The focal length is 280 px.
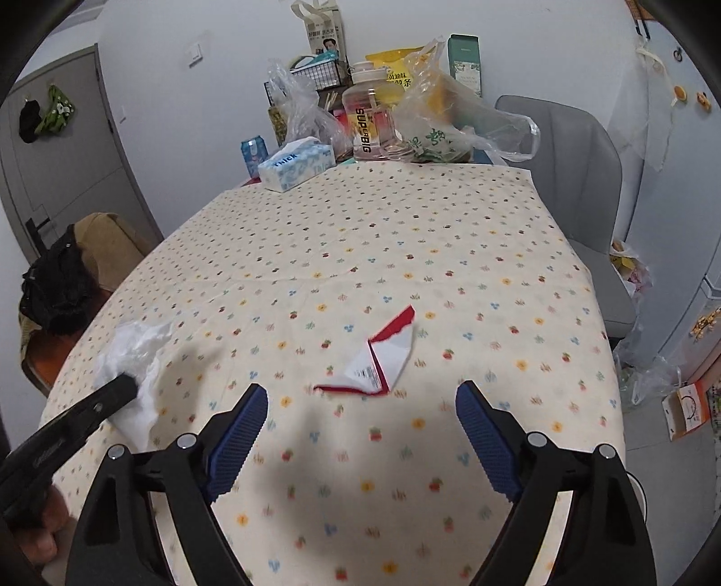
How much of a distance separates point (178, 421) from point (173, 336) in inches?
4.29

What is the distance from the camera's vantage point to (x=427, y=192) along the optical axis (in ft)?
1.235

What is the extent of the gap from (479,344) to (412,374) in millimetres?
54

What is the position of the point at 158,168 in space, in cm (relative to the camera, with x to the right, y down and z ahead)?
(-114.0, -79.7, 110.4)

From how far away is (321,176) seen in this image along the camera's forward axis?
50.8 cm

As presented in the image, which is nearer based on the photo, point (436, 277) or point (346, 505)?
point (346, 505)

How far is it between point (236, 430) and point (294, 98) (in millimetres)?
743

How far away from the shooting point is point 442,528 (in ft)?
0.347

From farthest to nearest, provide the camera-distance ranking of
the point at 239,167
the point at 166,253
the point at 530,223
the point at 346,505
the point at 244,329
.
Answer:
1. the point at 239,167
2. the point at 166,253
3. the point at 530,223
4. the point at 244,329
5. the point at 346,505

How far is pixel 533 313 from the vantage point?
191 millimetres

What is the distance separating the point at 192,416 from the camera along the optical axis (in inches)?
6.94

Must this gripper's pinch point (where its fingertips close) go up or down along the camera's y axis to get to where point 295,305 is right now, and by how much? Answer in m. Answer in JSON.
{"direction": "up", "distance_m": 0.040}

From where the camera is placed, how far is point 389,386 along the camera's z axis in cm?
17.3

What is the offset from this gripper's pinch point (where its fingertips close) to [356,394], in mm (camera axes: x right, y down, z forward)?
(-4, 18, 45)

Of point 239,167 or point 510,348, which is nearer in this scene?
point 510,348

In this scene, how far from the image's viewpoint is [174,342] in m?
0.239

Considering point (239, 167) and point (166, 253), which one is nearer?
point (166, 253)

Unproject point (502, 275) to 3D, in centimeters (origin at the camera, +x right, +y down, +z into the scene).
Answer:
(12.9, -3.1, 22.7)

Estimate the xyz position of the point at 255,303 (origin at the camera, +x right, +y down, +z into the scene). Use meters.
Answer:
(-0.103, -0.006, 0.257)

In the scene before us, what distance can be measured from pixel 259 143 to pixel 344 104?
27.9 cm

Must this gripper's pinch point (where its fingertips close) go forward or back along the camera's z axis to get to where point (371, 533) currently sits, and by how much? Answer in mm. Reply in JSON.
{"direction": "back", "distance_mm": 19}

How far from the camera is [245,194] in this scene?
0.556 metres

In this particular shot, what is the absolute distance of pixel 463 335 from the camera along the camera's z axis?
0.191m

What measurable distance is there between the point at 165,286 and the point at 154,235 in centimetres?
166.2

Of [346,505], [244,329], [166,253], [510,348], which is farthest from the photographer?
[166,253]

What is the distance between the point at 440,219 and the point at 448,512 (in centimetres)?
30.0

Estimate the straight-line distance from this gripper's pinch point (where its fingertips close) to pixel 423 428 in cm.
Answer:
5.3
